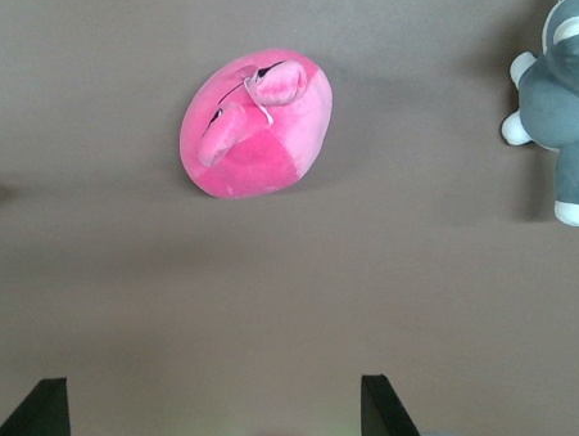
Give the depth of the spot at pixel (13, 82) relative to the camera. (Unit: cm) 59.6
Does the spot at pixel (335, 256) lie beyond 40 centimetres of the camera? Yes
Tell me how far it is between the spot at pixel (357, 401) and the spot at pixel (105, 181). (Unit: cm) 47.5
